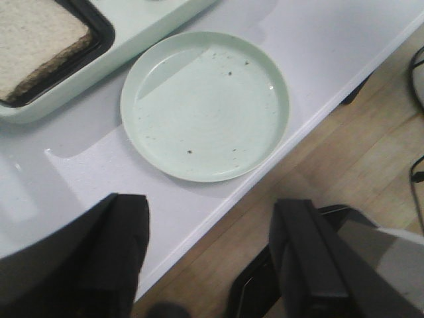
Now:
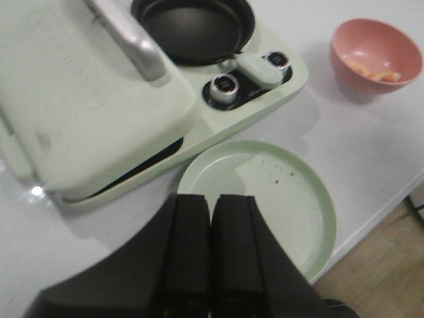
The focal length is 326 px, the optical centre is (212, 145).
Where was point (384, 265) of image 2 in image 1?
[392, 167]
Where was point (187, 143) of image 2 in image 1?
[121, 39]
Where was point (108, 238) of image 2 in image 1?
[62, 147]
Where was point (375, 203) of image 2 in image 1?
[338, 82]
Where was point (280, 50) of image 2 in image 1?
out of view
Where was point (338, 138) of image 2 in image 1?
[299, 20]
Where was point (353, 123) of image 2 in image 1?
[317, 1]
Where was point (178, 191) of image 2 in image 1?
[123, 94]
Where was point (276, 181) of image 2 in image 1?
[229, 73]
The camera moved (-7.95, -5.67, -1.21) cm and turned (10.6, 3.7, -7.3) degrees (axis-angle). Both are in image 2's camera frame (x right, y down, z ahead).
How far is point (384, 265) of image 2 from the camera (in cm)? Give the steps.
In image 1: (392, 167)
Lens distortion: small
Corrected for the turn = (392, 167) rotated by (-10.6, -3.7, 7.3) degrees = (363, 249)
Disparity in x = 363 - 384 = -21 px
Pixels from centre = 363 - 212 = 151 px
Depth = (focal length * move right - pixels from centre * move ahead) / disparity = (326 * (-7.95) - 151 * (-1.21)) / (-21) = (-2591.7 - (-182.71)) / (-21) = -2408.99 / (-21) = 114.7 cm
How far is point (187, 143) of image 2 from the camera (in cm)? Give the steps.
In image 1: (121, 39)
Lens distortion: small
Corrected for the turn = (121, 39) rotated by (-10.6, -3.7, 7.3) degrees = (113, 90)
Disparity in x = 113 - 187 = -74 px
Pixels from centre = 113 - 212 = -99 px
Depth = (focal length * move right - pixels from centre * move ahead) / disparity = (326 * (-7.95) - (-99) * (-1.21)) / (-74) = (-2591.7 - 119.79) / (-74) = -2711.49 / (-74) = 36.6 cm
